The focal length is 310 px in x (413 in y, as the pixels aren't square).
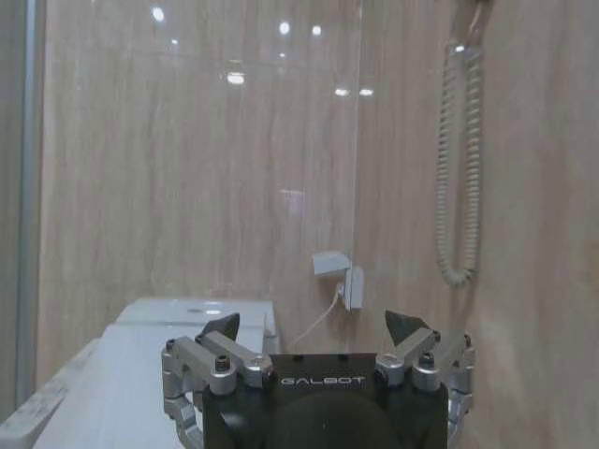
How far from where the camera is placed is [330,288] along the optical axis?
3.410ft

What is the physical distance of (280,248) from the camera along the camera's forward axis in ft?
3.351

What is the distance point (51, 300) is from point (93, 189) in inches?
11.37

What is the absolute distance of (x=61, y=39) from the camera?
948mm

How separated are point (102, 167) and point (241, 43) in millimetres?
541

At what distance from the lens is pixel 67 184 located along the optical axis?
94.1 cm

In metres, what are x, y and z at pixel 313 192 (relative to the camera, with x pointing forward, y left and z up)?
(1.031, -0.031, 0.097)

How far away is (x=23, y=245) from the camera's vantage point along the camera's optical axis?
92.0 cm

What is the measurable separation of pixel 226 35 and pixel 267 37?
136mm

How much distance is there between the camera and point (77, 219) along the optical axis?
0.944 metres

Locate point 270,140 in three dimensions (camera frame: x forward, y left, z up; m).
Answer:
(1.017, 0.110, 0.225)

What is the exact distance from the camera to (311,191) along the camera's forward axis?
103.1cm

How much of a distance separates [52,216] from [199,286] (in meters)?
0.480

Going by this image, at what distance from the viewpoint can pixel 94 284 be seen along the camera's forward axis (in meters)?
0.947

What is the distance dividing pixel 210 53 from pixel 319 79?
36.8 cm

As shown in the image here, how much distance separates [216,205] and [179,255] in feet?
0.562

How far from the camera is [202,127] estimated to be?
99.3 cm

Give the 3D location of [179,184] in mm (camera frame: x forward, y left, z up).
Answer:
(982, 405, 111)
